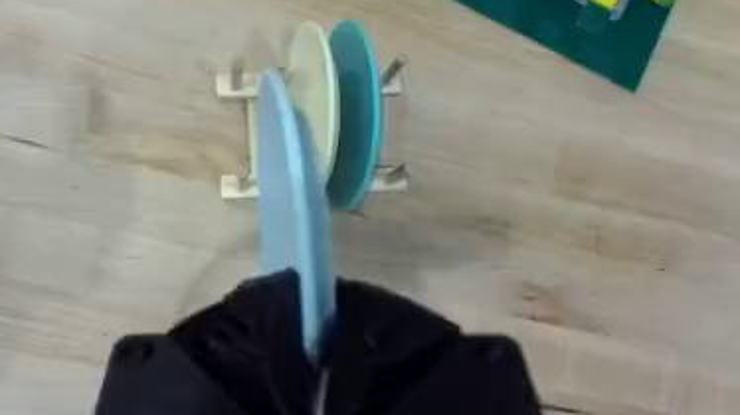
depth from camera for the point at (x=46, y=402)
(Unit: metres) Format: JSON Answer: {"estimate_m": 0.452}
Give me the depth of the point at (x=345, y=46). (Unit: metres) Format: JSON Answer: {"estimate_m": 0.427}
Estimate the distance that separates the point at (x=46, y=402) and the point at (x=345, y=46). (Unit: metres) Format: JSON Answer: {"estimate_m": 0.297}
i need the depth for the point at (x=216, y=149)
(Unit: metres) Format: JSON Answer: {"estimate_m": 0.491}
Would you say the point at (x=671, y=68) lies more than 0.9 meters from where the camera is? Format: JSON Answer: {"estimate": false}
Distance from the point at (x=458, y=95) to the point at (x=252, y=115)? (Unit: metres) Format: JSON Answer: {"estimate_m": 0.149}
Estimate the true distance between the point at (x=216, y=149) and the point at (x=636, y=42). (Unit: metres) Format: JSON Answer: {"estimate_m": 0.320}
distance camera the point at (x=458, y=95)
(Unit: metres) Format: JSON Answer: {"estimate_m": 0.530}
